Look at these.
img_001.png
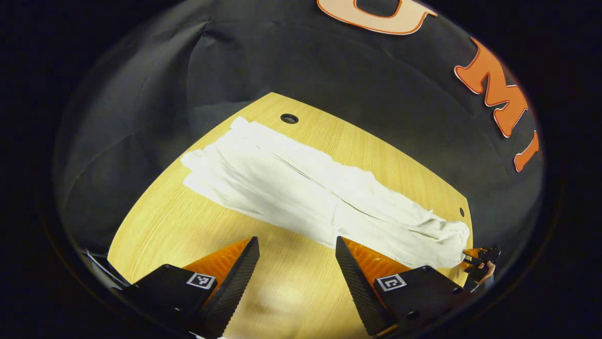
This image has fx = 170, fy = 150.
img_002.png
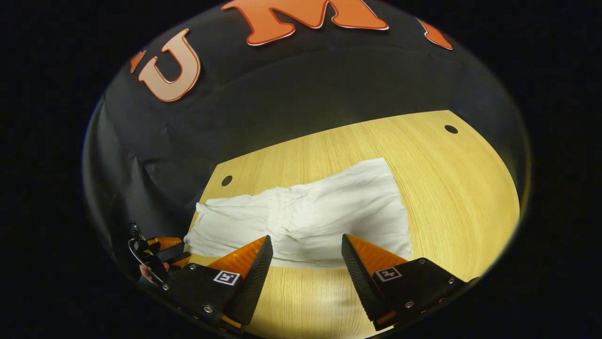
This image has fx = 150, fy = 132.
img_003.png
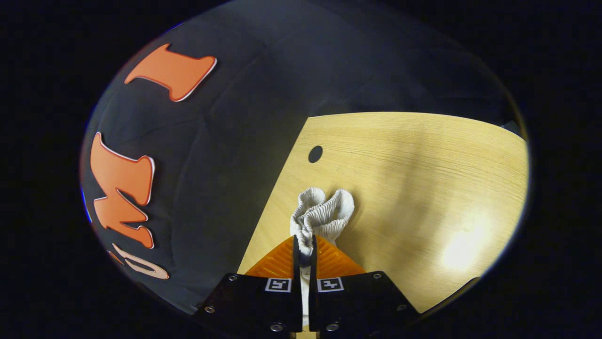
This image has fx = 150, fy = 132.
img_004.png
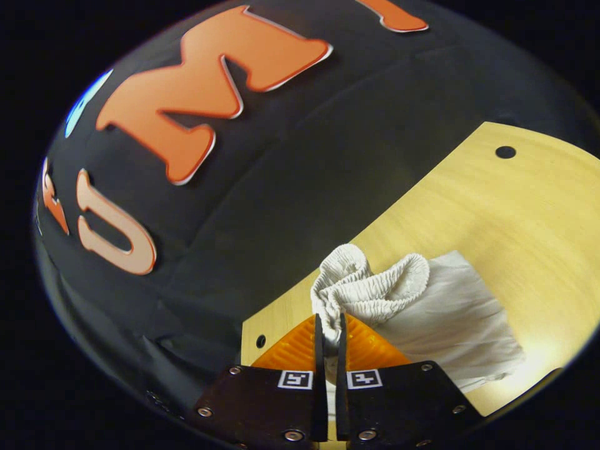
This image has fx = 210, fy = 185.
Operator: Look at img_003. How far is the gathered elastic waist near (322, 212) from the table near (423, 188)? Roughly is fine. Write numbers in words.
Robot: Seventeen centimetres
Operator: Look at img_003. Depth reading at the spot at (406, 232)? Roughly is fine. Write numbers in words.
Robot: Seventeen centimetres
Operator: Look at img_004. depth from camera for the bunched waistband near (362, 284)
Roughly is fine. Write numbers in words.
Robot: Sixteen centimetres
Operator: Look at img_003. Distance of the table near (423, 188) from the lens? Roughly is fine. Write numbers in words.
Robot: Eighteen centimetres
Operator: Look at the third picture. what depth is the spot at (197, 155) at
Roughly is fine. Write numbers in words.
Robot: Forty centimetres
